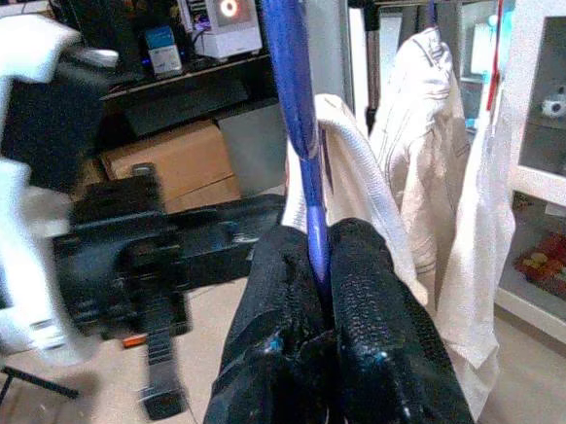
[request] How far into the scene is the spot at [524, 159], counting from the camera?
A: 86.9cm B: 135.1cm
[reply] A: 86.9cm
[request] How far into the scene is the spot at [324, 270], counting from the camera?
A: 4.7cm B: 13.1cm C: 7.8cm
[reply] C: 7.8cm
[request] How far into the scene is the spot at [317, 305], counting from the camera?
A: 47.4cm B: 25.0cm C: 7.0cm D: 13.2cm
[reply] C: 7.0cm
